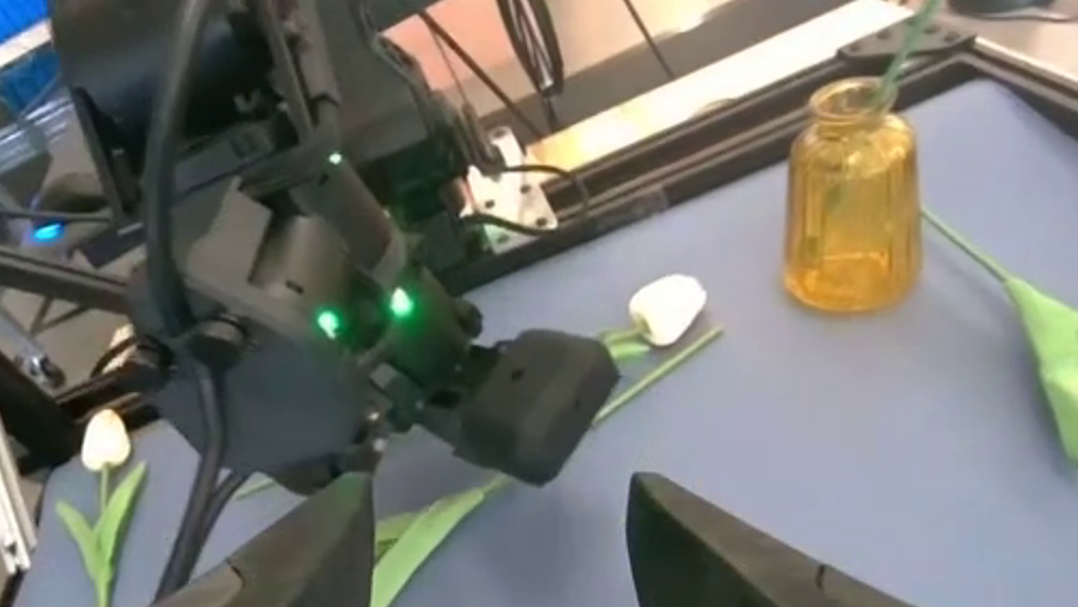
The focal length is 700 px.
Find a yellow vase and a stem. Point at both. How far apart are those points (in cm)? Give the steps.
Yellow vase: at (854, 254), depth: about 35.1 cm
Stem: at (946, 230), depth: about 36.6 cm
Difference in the image plane: about 6.1 cm
Depth difference = 36.6 - 35.1 = 1.5 cm
Distance = sqrt(difference in the image plane^2 + depth difference^2) = sqrt(6.1^2 + 1.5^2) = 6.3 cm
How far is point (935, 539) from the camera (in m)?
0.278
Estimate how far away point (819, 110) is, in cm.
32.7
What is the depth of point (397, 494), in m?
0.409
